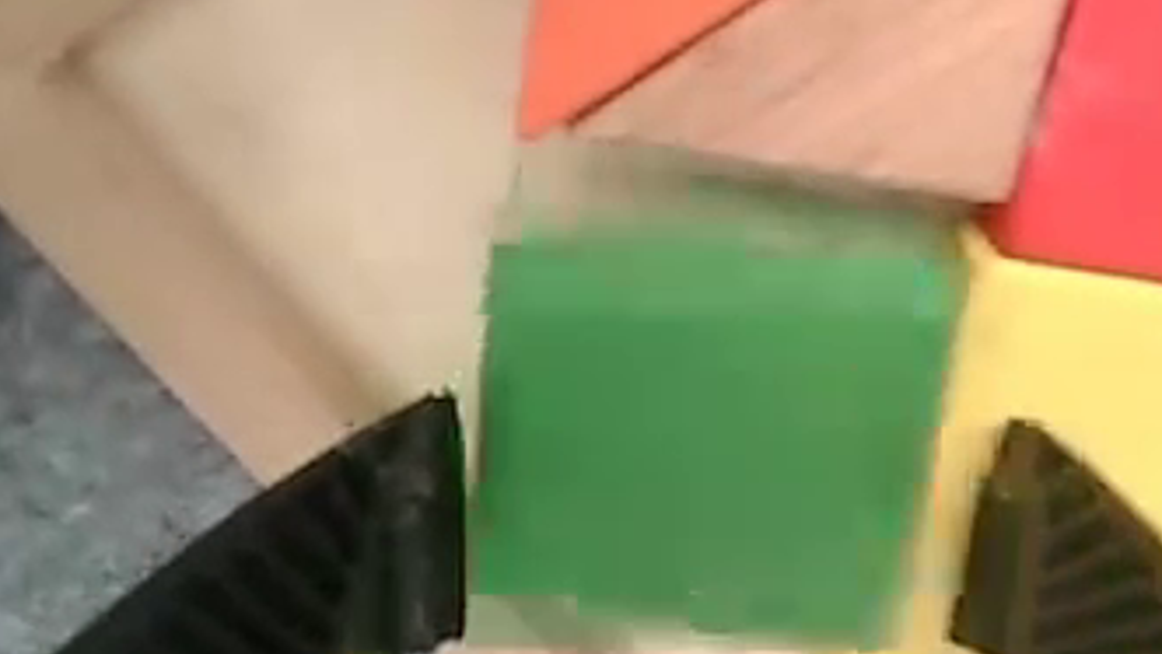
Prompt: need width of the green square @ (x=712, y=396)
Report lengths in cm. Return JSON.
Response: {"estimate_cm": 3}

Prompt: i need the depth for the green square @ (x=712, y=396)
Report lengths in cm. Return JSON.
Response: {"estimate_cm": 12}

